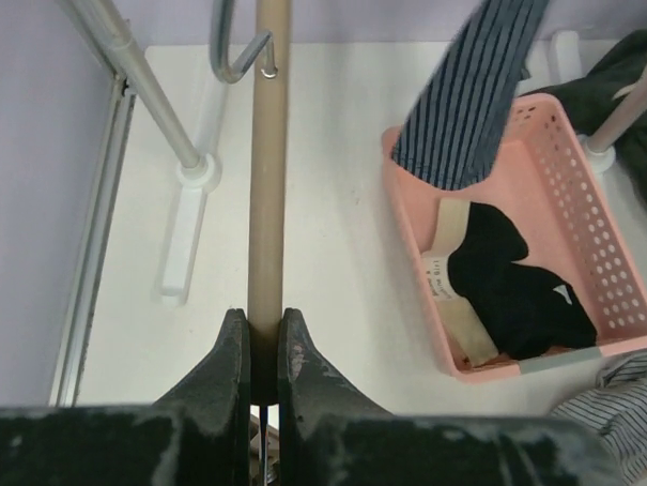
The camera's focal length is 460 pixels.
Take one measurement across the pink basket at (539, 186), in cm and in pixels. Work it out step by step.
Real size ≈ 21.2 cm
Opposite edges: (414, 269), (608, 211)
Apparent size = √((608 - 414)² + (269 - 211)²) = 202 px
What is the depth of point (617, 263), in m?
0.480
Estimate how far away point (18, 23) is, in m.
0.530
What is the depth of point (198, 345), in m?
0.574
